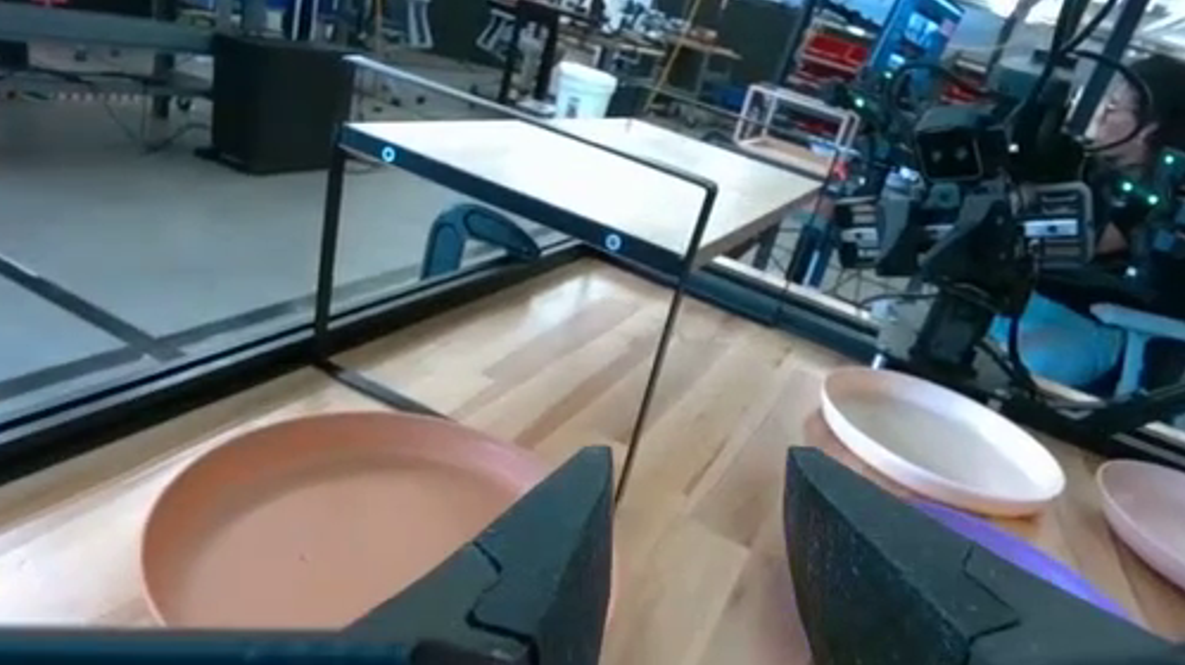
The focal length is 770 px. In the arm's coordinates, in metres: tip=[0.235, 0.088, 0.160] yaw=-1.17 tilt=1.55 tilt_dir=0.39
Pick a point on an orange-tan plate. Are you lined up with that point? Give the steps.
Orange-tan plate: at (336, 499)
Going straight down, the gripper lands: below the picture
Gap right in the picture ≈ -0.111 m
Gap up in the picture ≈ 0.209 m
Picture right, in the arm's axes = (cos(yaw), sin(yaw)) = (cos(-1.17), sin(-1.17)) = (0.390, -0.921)
Picture up, in the arm's axes = (-sin(yaw), cos(yaw)) = (0.921, 0.390)
Move = gap right · picture right + gap up · picture up = -0.111 · (0.390, -0.921) + 0.209 · (0.921, 0.390) = (0.149, 0.184) m
Goal = tip + move = (0.235, 0.088) + (0.149, 0.184) = (0.384, 0.272) m
Distance to move = √(0.149² + 0.184²) = 0.237 m
Lined up (within 0.02 m)? 0.237 ≥ 0.02, so no
